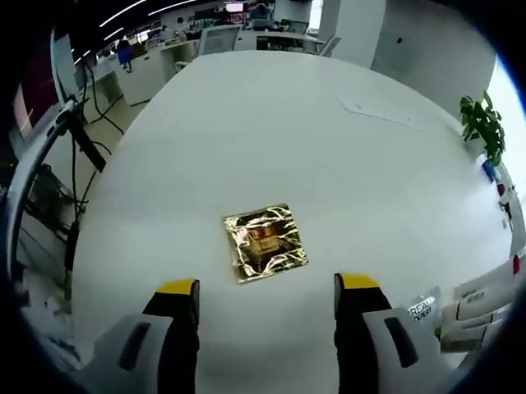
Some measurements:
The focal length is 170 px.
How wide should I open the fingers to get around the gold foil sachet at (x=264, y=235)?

~6.2 centimeters

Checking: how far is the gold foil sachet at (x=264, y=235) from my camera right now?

~15.5 centimeters

